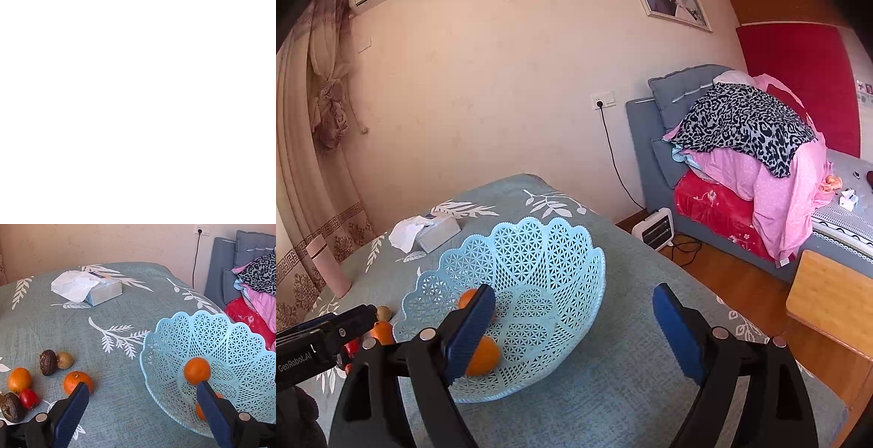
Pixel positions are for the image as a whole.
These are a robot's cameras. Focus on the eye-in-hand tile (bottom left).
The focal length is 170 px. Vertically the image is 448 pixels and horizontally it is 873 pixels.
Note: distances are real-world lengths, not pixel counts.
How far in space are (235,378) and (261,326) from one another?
1169mm

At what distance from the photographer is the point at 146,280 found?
50.9 cm

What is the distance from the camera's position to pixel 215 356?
26.8 centimetres

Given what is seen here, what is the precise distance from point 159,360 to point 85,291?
0.227m

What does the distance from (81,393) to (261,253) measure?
6.207 feet

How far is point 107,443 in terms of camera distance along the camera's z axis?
16.2 cm

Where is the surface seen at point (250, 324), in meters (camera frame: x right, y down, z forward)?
(0.914, -0.096, 1.135)

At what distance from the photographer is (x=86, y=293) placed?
1.118ft

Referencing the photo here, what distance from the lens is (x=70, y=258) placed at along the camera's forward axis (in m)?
0.959

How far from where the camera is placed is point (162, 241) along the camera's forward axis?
1.125 m

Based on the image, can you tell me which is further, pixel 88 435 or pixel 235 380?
pixel 235 380

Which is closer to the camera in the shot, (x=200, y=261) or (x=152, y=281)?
(x=152, y=281)

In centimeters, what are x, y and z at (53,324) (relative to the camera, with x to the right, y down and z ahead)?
(-17.9, -2.4, 31.8)

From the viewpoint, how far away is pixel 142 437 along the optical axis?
0.170 m

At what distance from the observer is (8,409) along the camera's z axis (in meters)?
0.150

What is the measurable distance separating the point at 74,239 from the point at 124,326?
0.913 metres

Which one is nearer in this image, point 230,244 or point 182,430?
point 182,430
